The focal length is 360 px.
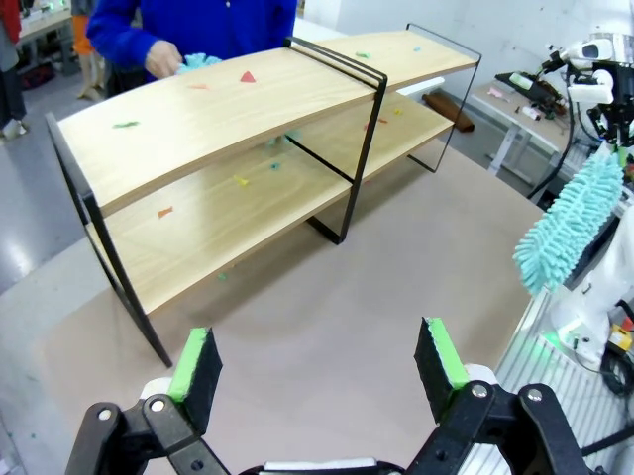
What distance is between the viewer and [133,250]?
460mm

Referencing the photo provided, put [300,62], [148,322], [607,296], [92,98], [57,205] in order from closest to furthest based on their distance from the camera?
[148,322]
[300,62]
[607,296]
[57,205]
[92,98]

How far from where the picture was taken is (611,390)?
69.1 cm

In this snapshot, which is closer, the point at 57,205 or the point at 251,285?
the point at 251,285

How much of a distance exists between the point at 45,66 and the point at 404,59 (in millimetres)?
4017

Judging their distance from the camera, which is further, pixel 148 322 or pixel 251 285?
pixel 251 285

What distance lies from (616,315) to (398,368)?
75.1 centimetres

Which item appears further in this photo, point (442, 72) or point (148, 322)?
point (442, 72)

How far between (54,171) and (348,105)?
7.895 ft

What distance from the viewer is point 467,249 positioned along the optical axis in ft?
2.542

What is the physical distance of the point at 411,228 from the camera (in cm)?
79.1

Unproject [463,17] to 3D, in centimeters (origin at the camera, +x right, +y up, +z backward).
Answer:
(135.0, 208.1, -266.1)

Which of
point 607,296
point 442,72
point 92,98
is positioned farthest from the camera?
point 92,98

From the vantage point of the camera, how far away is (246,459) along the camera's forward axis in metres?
0.445

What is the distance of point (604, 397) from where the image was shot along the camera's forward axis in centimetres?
67.9

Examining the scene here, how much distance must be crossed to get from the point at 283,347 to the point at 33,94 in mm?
3945

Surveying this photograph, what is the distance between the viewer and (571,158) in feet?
5.027

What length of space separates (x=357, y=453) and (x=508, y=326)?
0.406 meters

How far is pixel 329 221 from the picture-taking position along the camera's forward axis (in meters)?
0.773

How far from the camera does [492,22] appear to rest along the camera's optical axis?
2.517 meters

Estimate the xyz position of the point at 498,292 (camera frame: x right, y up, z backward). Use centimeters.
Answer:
(39.4, -10.8, -70.6)

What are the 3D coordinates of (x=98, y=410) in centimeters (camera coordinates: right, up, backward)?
(-6.3, -4.8, -8.2)

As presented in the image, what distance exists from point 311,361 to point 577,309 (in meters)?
0.702
